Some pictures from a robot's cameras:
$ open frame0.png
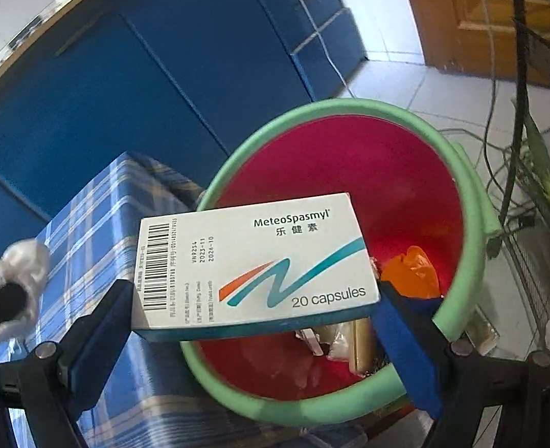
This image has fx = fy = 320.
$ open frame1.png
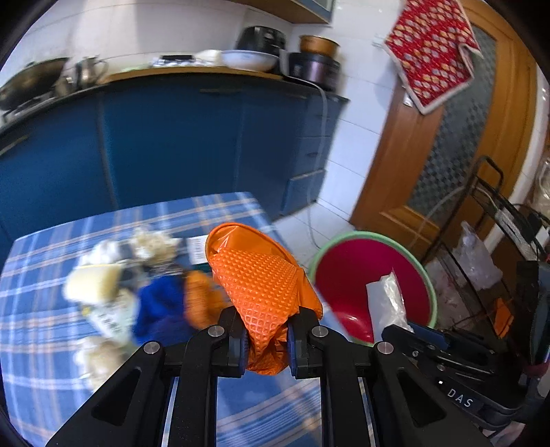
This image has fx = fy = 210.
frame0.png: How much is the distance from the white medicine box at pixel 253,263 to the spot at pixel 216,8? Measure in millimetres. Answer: about 844 mm
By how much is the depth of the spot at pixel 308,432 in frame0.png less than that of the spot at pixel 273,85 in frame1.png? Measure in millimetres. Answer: 422 mm
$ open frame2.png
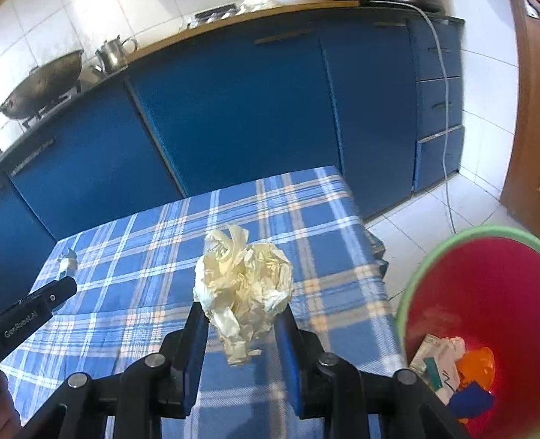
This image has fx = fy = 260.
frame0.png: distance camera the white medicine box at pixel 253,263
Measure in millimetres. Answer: about 112 mm
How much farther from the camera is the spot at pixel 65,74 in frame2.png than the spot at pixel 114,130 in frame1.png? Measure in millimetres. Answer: 127 mm
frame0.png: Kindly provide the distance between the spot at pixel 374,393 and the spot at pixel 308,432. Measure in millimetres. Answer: about 158 mm
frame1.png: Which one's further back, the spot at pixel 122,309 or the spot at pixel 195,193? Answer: the spot at pixel 195,193
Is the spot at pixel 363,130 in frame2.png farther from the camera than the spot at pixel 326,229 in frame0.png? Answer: yes
